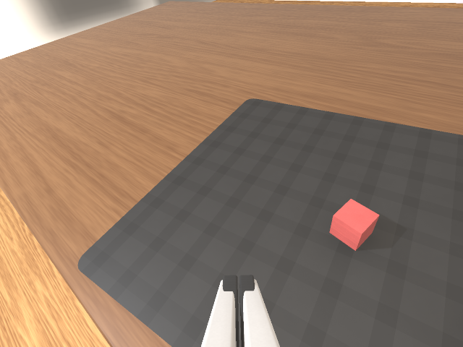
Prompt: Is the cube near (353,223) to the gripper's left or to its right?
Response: The answer is right.

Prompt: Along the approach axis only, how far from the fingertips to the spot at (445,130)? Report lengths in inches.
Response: Looks like 12.0 in.

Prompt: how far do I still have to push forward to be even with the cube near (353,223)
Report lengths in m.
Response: About 0.150 m, forward only.

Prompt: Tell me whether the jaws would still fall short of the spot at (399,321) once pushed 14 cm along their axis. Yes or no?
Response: no

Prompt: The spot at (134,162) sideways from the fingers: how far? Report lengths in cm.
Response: Roughly 17.5 cm left for the spot at (134,162).

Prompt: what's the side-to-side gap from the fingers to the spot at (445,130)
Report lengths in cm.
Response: 32.2 cm right, approximately.

